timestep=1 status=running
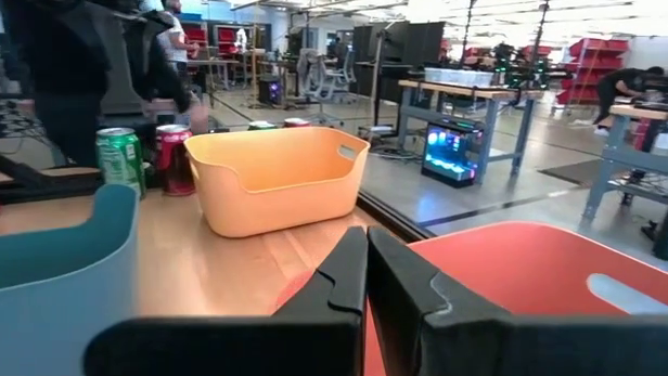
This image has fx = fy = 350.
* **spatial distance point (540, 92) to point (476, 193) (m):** 1.32
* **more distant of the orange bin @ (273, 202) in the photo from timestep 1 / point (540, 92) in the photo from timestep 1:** point (540, 92) in the photo from timestep 1
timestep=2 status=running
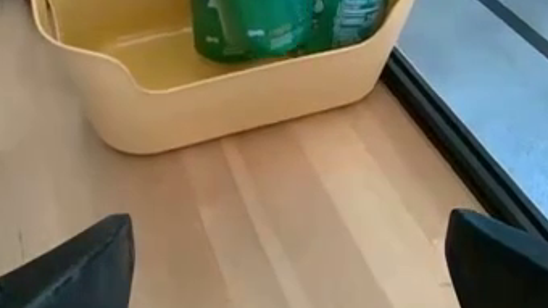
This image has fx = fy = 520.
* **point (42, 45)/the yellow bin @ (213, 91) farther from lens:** point (42, 45)
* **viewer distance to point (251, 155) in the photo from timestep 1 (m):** 0.63
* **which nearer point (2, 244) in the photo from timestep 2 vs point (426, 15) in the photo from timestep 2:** point (2, 244) in the photo from timestep 2
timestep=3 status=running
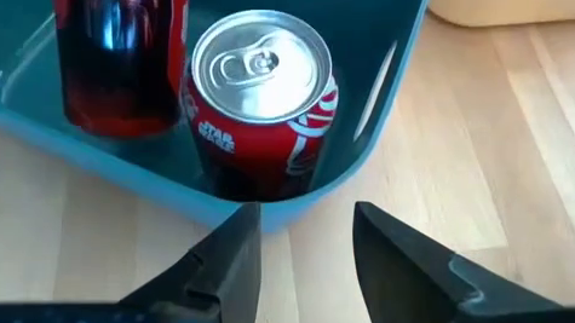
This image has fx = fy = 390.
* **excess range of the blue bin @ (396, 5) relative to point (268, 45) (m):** 0.07
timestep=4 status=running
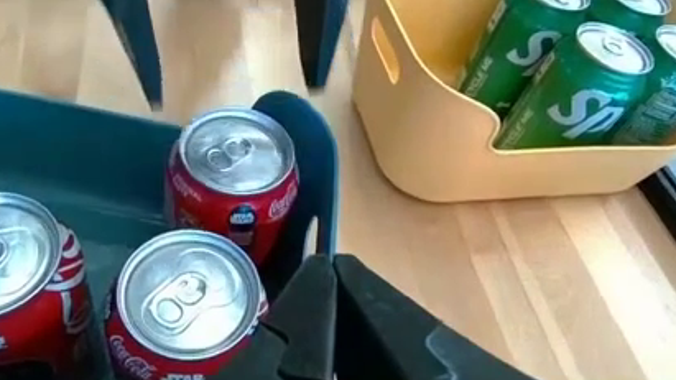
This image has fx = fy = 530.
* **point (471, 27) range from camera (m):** 0.49
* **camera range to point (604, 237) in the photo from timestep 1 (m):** 2.45
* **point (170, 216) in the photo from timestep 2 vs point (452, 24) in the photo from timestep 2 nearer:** point (170, 216) in the photo from timestep 2
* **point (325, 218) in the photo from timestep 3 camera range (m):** 0.26
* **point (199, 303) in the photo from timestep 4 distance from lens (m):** 0.19
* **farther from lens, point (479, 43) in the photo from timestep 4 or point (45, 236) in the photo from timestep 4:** point (479, 43) in the photo from timestep 4
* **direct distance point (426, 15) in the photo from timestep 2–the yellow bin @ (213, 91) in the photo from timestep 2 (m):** 1.80
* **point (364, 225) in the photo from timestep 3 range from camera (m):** 0.10
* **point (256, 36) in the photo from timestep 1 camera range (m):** 5.00
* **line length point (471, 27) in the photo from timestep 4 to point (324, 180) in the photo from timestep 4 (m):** 0.29
